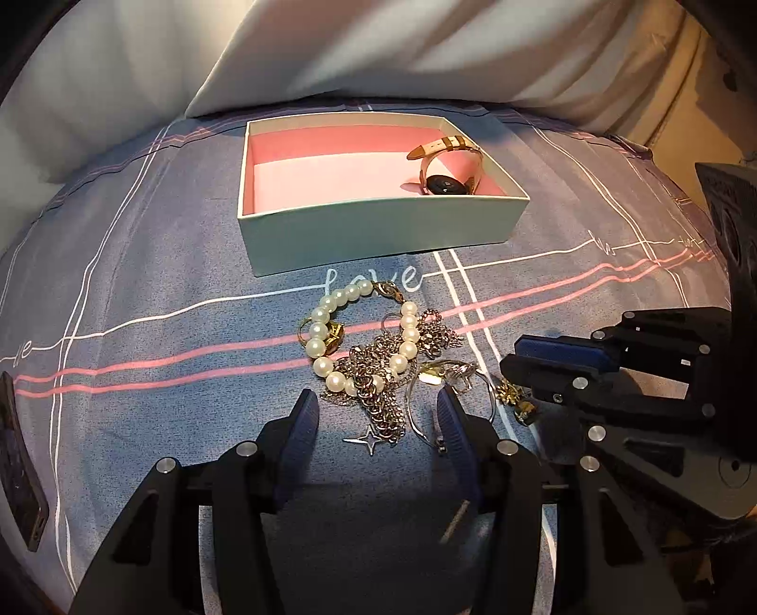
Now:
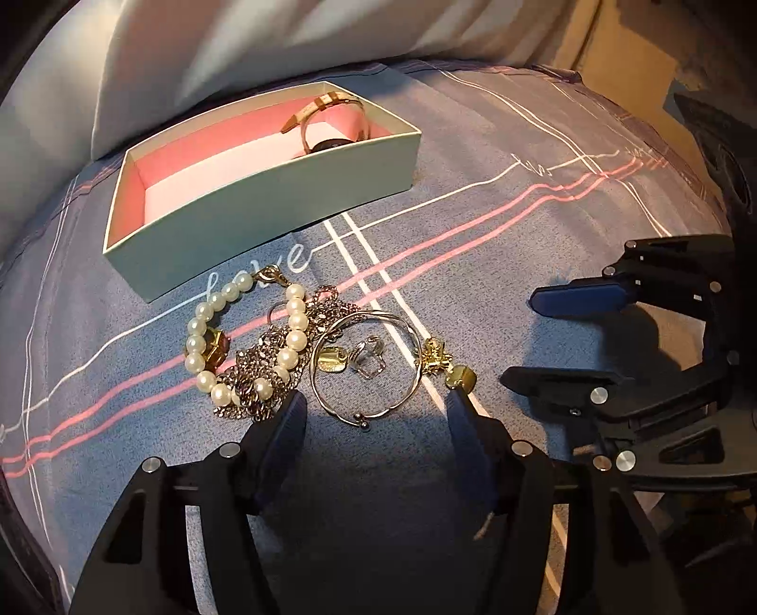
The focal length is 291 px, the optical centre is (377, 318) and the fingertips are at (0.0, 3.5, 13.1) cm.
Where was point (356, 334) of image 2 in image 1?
[451, 356]
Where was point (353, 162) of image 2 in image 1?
[471, 211]
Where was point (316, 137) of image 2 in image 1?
[431, 170]
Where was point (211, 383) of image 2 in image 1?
[329, 369]
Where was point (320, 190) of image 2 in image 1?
[441, 227]
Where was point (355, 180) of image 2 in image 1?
[469, 226]
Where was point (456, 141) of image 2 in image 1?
[545, 206]
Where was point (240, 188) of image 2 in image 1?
[376, 206]
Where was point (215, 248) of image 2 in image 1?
[337, 248]
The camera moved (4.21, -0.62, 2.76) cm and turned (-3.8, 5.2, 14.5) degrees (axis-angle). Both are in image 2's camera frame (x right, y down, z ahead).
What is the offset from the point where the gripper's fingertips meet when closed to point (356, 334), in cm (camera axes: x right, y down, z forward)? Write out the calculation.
In image 1: (451, 356)
Lens distortion: small
Without the rotation = (451, 356) rotated by (3.8, -5.2, -14.5) degrees = (428, 320)
Shift in x = 428 - 356 = 72 px
Pixels from centre = 428 - 377 = 51 px
Depth = (focal length · move right - pixels from centre · move ahead) / shift = (291 · 4.21 - 51 · 2.76) / 72 = (1225.11 - 140.76) / 72 = 1084.35 / 72 = 15.1 cm
Right of the camera = (x - centre x) · depth / focal length = (356 - 377) · 15.1 / 291 = -1.1 cm
Down from the camera = (y - centre y) · depth / focal length = (334 - 318) · 15.1 / 291 = 0.8 cm
Offset = (right, down, depth) - fingertips = (-1.1, 0.8, 15.1) - (0.0, 3.5, 13.1) = (-1.1, -2.7, 2.0) cm
Would the fingertips close on that exact spot? no
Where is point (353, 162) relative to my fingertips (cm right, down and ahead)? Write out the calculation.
In image 1: (471, 211)
Lens distortion: too large to triangulate
Depth by eye ≈ 15.2 cm
Right of the camera ≈ -1.4 cm
Down from the camera ≈ -9.1 cm
Offset = (right, down, depth) - fingertips = (-1.4, -9.1, 15.2) - (0.0, 3.5, 13.1) = (-1.4, -12.6, 2.1) cm
Would the fingertips close on that exact spot? no
